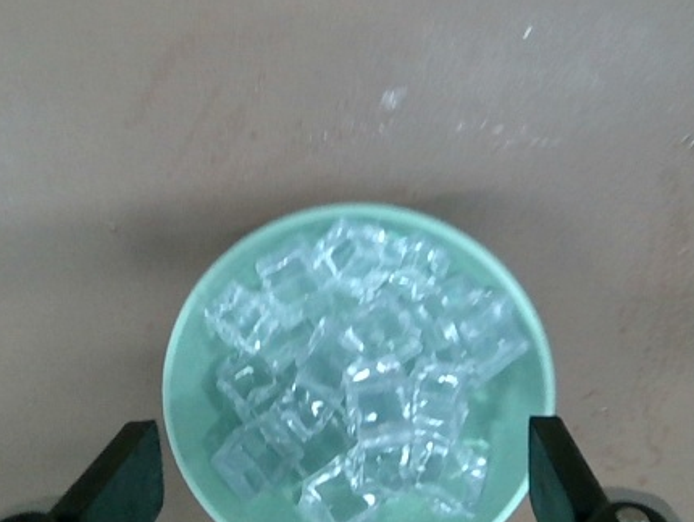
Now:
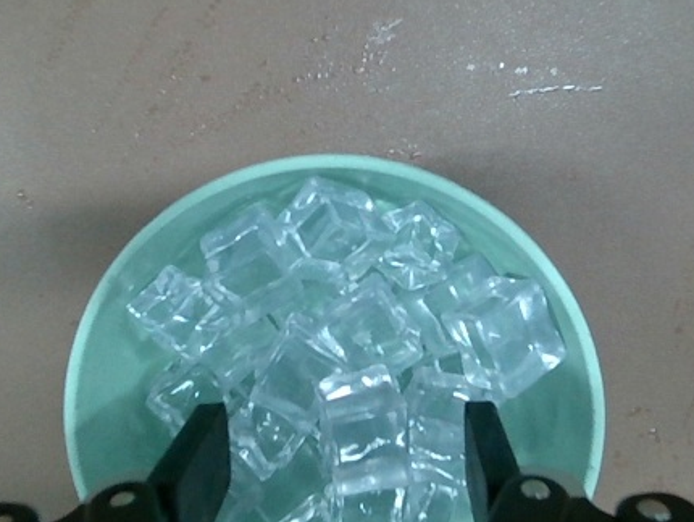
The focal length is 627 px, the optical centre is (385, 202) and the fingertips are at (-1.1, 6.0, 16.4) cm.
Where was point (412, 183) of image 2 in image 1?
[414, 222]
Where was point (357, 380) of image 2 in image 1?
[374, 367]
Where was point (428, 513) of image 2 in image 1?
[426, 466]
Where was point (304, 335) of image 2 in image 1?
[333, 334]
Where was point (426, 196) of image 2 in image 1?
[426, 229]
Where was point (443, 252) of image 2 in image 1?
[437, 272]
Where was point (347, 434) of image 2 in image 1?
[368, 405]
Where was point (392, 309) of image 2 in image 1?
[399, 315]
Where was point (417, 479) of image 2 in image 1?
[418, 441]
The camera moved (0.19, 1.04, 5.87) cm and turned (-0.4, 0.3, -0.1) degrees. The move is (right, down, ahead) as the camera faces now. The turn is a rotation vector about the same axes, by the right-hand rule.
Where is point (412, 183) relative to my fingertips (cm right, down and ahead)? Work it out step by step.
Match in image 1: (414, 222)
Lens distortion: small
With the camera's turn undone = (414, 222) rotated by (0.4, -0.3, 0.1) degrees = (411, 218)
Shift in y = 218 - 183 = 35 px
Pixels from centre = 218 - 202 = 16 px
Depth = (focal length × move down - pixels from centre × move ahead) / shift = (627 × 1.04 - 16 × 5.87) / 35 = (652.08 - 93.92) / 35 = 558.16 / 35 = 15.9 cm
Right of the camera = (x - centre x) × depth / focal length = (412 - 385) × 15.9 / 627 = 0.7 cm
Down from the camera = (y - centre y) × depth / focal length = (183 - 202) × 15.9 / 627 = -0.5 cm
From the fingertips = (right, down, depth) - fingertips = (0.7, -0.5, 15.9) - (-1.1, 6.0, 16.4) = (1.8, -6.5, -0.5) cm
Would closing now pinch that exact spot? no
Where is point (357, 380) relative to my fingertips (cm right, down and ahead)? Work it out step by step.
Match in image 1: (374, 367)
Lens distortion: small
With the camera's turn undone = (374, 367) rotated by (0.4, -0.3, 0.1) degrees = (370, 362)
Shift in y = 362 - 380 = -18 px
Pixels from centre = 362 - 202 = 160 px
Depth = (focal length × move down - pixels from centre × move ahead) / shift = (627 × 1.04 - 160 × 5.87) / (-18) = (652.08 - 939.2) / (-18) = -287.12 / (-18) = 16.0 cm
Right of the camera = (x - centre x) × depth / focal length = (357 - 385) × 16.0 / 627 = -0.7 cm
Down from the camera = (y - centre y) × depth / focal length = (380 - 202) × 16.0 / 627 = 4.5 cm
From the fingertips = (right, down, depth) - fingertips = (-0.7, 4.5, 16.0) - (-1.1, 6.0, 16.4) = (0.4, -1.5, -0.4) cm
Would closing now pinch that exact spot? maybe
